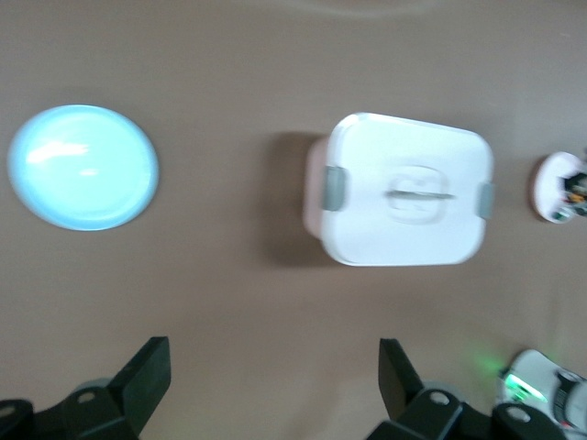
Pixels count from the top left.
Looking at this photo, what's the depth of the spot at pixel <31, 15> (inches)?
Around 19.4 in.
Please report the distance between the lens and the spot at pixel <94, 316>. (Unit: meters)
Roughly 0.574 m.
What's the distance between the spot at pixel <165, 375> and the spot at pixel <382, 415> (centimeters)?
Just about 82.8 cm.
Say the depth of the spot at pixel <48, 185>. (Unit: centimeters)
Maybe 52.1 cm.
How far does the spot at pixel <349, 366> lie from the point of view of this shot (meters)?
0.777 m.
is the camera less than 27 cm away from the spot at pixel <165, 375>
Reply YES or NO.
YES
